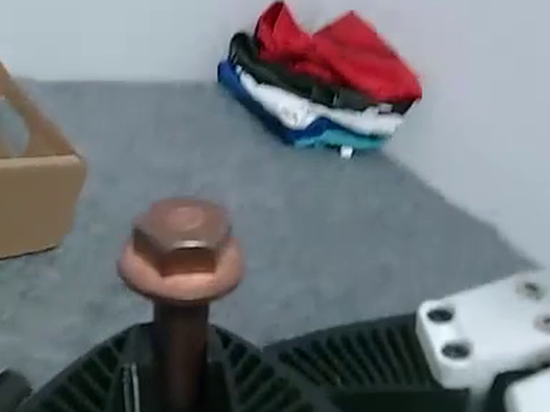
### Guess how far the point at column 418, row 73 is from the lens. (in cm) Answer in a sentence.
The point at column 418, row 73 has a depth from the camera of 74.2 cm.

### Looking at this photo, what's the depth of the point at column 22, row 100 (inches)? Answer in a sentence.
The camera is separated from the point at column 22, row 100 by 15.8 in.

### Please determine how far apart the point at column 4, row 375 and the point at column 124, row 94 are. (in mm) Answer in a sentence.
A string stretched from the point at column 4, row 375 to the point at column 124, row 94 would measure 385 mm.

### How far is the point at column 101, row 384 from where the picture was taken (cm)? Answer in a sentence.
In this image, the depth of the point at column 101, row 384 is roughly 11.2 cm.

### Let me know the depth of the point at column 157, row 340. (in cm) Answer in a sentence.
In this image, the depth of the point at column 157, row 340 is roughly 11.9 cm.

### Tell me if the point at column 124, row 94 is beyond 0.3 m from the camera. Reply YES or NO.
YES

